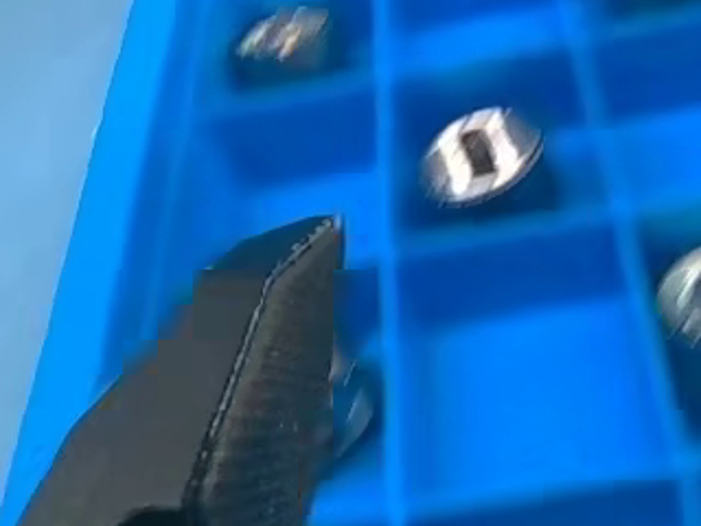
Need depth of pixel column 296, row 380 from the camera. Measure in mm. 86 mm
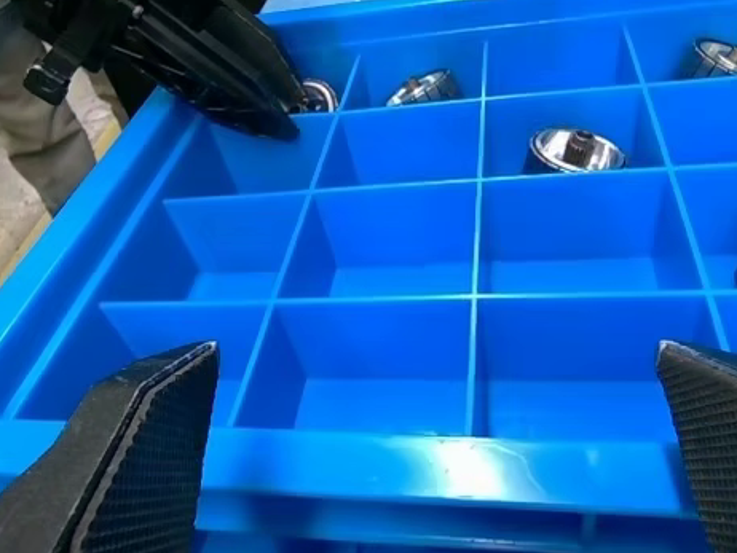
Need depth of pixel column 212, row 239 from the camera. Measure in mm. 228 mm
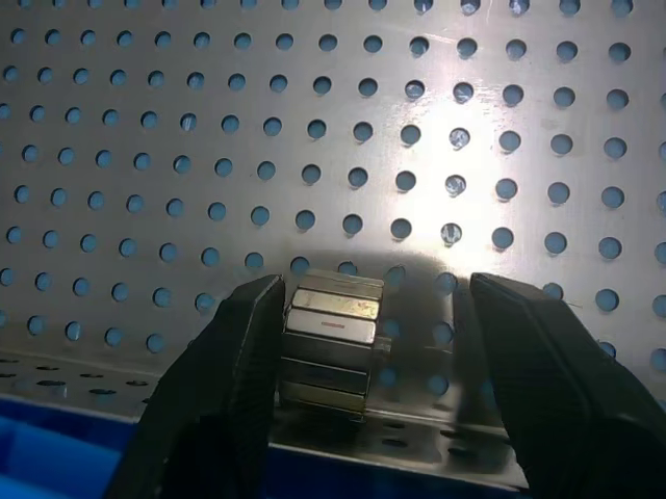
Need depth of pixel column 194, row 49 from the camera. Measure in mm. 141 mm
